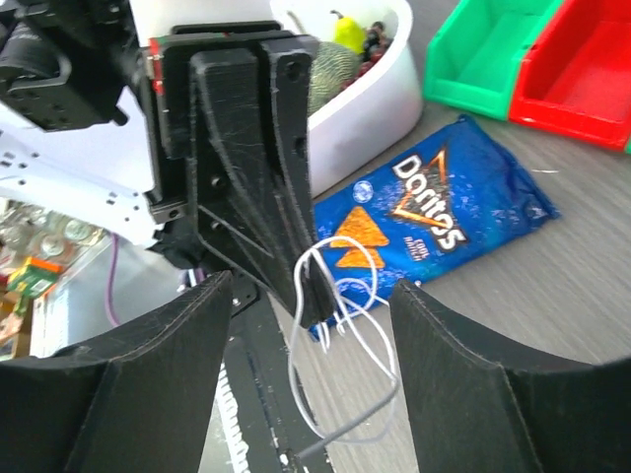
if the hand moves 21 inches straight ahead, does it still fall short of the chip bag at [452, 199]
Reply YES or NO.
NO
For the next grasp on the chip bag at [452, 199], shift left or shift right?
right
